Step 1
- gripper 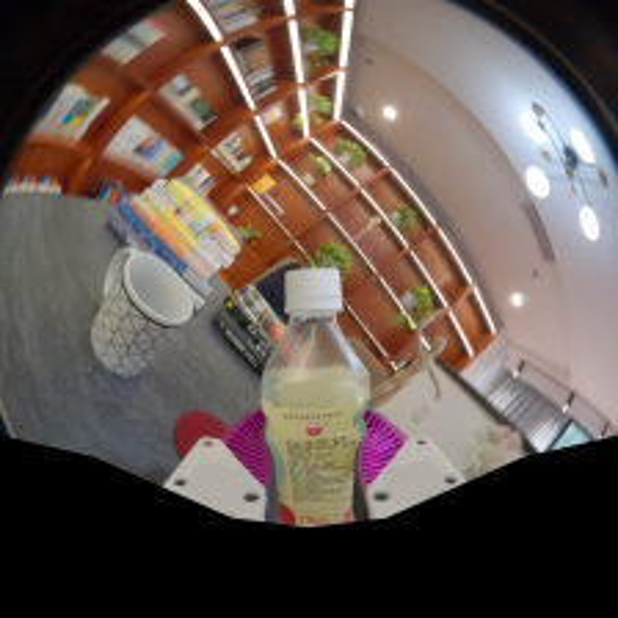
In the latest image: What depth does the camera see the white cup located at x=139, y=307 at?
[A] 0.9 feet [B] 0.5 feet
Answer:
B
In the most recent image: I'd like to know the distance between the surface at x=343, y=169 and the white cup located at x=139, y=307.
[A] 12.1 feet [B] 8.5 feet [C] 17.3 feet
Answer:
B
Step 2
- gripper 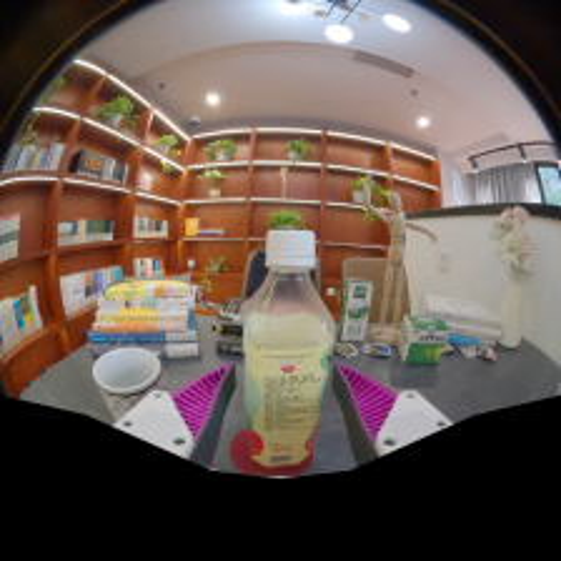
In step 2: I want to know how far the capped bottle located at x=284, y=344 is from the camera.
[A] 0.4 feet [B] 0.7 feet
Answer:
A
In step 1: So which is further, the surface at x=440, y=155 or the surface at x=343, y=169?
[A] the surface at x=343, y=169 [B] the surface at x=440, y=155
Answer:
A
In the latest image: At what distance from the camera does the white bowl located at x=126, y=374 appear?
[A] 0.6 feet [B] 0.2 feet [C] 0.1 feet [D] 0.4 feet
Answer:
A
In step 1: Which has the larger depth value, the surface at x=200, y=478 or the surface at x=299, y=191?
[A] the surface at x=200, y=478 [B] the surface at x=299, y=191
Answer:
B
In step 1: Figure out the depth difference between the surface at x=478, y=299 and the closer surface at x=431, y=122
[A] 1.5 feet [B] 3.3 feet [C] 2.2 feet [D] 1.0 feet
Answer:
B
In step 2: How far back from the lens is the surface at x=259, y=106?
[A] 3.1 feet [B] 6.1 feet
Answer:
B
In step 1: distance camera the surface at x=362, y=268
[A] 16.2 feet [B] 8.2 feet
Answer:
B
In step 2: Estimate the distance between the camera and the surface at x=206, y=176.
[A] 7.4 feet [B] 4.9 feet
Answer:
A
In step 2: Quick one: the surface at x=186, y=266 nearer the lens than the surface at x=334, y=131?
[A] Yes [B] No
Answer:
B
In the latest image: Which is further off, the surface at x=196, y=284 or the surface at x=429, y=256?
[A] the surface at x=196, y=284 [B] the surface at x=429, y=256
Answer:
A
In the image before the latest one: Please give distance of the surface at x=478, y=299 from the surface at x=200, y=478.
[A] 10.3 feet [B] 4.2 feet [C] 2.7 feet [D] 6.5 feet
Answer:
A
